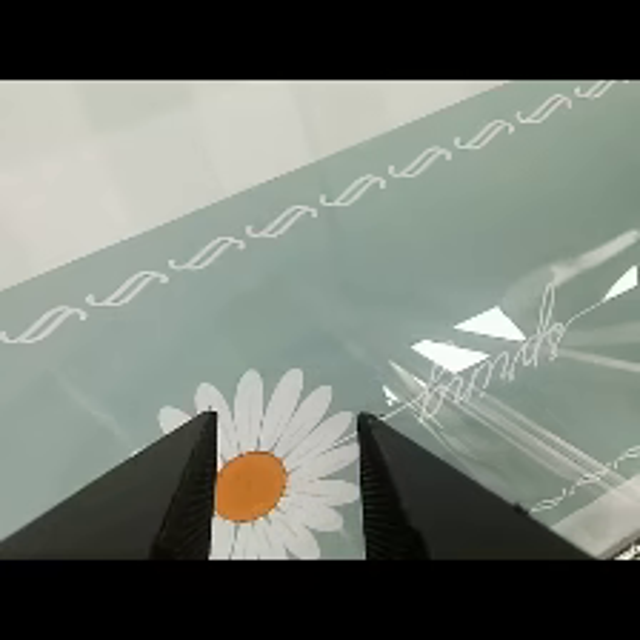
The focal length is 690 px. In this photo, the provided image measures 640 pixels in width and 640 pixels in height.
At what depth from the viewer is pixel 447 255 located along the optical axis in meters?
0.335

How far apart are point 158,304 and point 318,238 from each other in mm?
76

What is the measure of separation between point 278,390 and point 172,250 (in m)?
0.083

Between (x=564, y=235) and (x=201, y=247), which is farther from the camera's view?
(x=564, y=235)

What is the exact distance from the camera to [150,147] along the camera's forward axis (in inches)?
10.47

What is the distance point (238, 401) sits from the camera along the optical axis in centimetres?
31.3

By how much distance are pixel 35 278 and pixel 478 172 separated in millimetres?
206

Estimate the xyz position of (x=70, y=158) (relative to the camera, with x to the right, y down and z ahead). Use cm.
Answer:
(-8.5, -6.4, 25.6)

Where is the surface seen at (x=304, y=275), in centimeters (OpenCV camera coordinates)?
(0.3, -2.5, 30.8)

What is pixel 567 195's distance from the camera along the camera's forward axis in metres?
0.354

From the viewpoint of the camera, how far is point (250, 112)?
0.277 metres

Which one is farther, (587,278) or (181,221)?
(587,278)

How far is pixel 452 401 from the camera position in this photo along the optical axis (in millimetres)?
364

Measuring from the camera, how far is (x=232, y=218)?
28.7 centimetres

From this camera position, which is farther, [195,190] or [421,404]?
[421,404]

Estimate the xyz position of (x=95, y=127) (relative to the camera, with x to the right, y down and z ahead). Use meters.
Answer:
(-0.075, -0.076, 0.256)

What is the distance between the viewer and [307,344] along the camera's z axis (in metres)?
0.319

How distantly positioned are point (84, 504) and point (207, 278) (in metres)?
0.216

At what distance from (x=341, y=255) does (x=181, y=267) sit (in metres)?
0.074

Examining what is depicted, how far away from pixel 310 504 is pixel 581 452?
0.594 feet

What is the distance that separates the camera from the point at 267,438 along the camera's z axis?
1.066 ft
